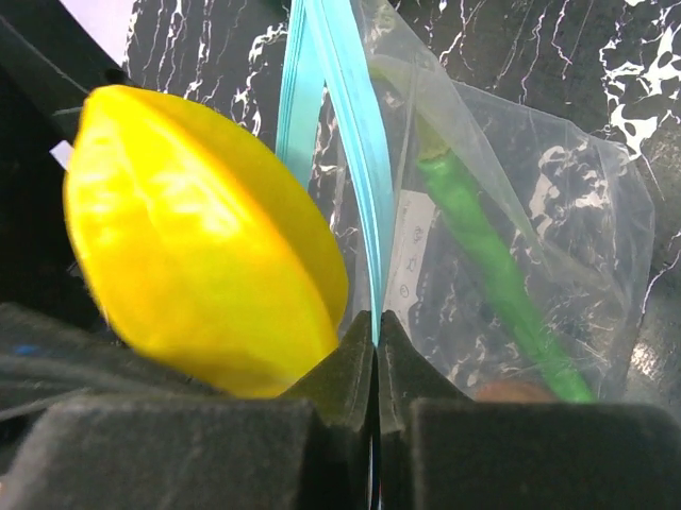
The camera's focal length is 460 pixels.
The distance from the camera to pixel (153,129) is 10.0 cm.
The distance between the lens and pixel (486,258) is 33.6 cm.
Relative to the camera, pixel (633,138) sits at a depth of 27.3 cm.
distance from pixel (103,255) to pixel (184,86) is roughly 50.5 cm
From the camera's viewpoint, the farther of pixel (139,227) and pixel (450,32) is pixel (450,32).
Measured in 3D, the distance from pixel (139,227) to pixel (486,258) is 27.8 cm.
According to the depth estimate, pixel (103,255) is 10.5 cm from the camera.
